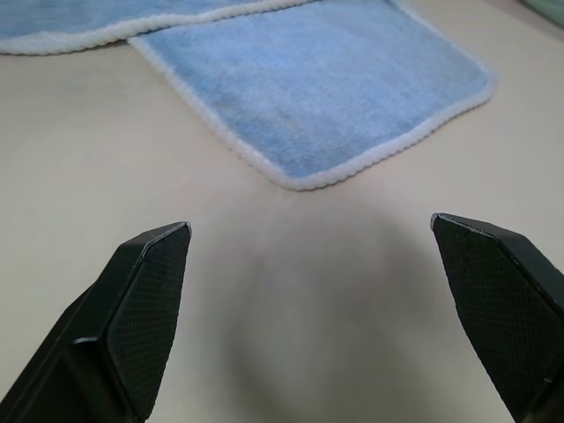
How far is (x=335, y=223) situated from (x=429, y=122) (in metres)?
0.11

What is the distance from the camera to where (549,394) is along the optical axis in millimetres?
61

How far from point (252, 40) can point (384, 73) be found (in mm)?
95

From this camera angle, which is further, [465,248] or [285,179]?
[285,179]

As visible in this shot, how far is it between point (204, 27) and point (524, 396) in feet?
0.84

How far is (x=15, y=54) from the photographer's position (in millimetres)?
200

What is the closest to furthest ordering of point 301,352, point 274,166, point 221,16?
point 301,352
point 274,166
point 221,16

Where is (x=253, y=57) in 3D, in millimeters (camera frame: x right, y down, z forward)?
(-16, -101, 227)

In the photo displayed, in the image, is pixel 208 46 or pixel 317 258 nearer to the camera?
pixel 317 258

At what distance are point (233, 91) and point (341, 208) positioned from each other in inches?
3.80

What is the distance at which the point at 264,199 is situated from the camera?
0.17 m

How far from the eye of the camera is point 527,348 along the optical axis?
6.3 cm

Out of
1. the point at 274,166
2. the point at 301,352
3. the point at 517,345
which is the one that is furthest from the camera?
the point at 274,166

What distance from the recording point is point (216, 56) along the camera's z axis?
0.727 ft

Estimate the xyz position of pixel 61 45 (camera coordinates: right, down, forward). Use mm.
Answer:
(-128, -98, 204)

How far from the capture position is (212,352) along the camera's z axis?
122 millimetres

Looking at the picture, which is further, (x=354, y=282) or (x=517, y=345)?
(x=354, y=282)

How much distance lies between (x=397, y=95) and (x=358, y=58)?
4.4 cm

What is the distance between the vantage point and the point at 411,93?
0.764 feet

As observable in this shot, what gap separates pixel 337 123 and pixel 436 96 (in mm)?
87

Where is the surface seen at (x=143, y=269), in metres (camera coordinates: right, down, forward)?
(-0.027, 0.012, 0.069)

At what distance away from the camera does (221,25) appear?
0.801ft

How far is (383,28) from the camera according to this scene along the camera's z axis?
0.915 feet
